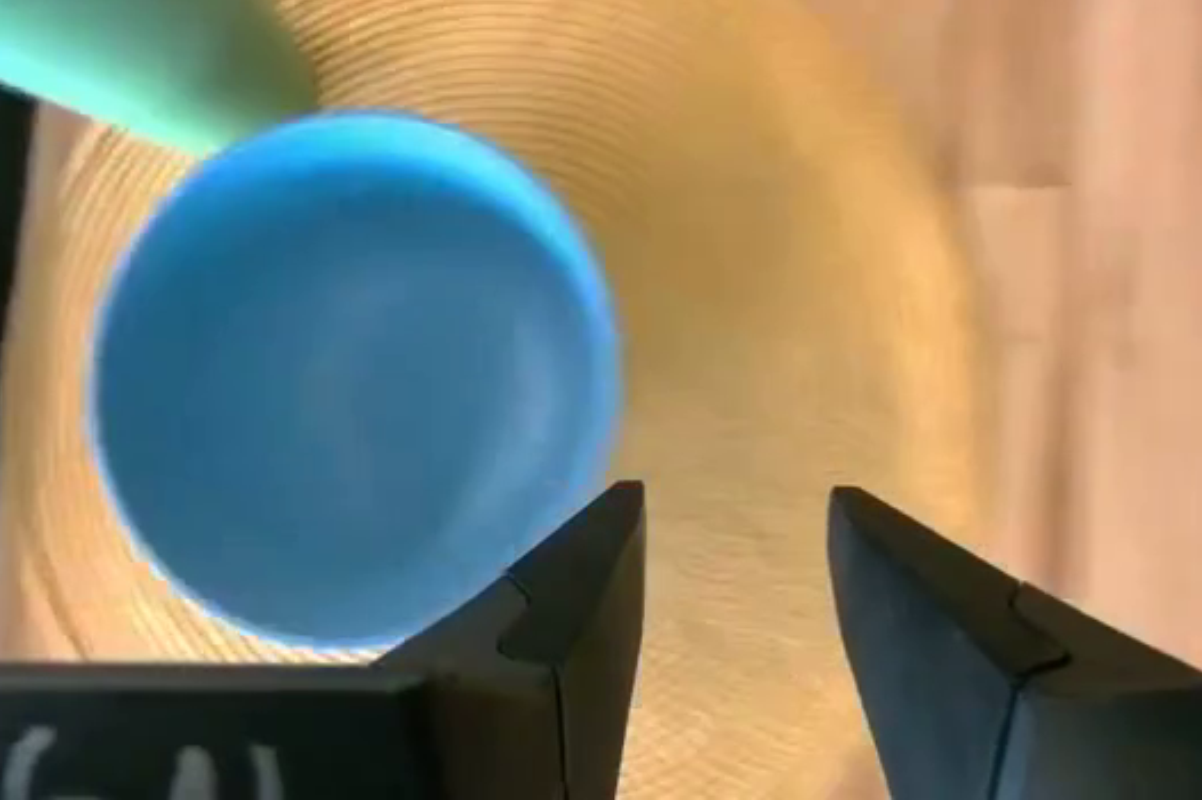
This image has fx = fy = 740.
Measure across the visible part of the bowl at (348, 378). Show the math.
Real size ≈ 14.3 cm
Edges: (139, 544), (555, 201)
Size in the image = √((555 - 139)² + (544 - 201)²) = 539 px
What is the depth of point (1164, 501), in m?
0.250
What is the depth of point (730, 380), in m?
0.256
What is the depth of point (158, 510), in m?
0.202
